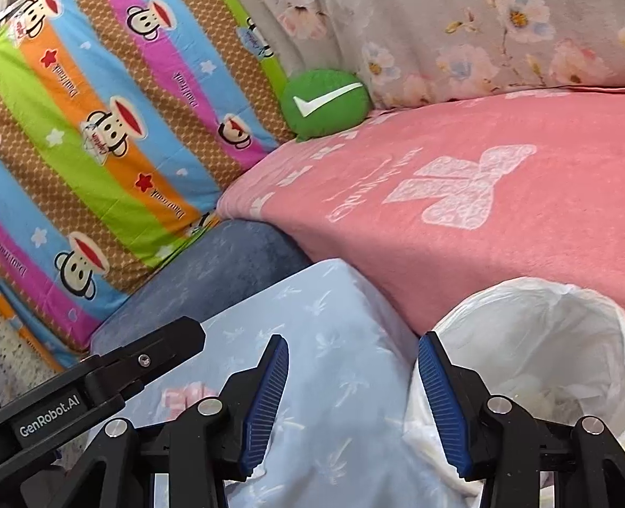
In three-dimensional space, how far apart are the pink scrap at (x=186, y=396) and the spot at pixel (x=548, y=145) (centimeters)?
74.4 centimetres
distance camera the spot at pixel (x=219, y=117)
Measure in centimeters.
112.0 centimetres
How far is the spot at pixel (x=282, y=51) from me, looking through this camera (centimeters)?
119.0 centimetres
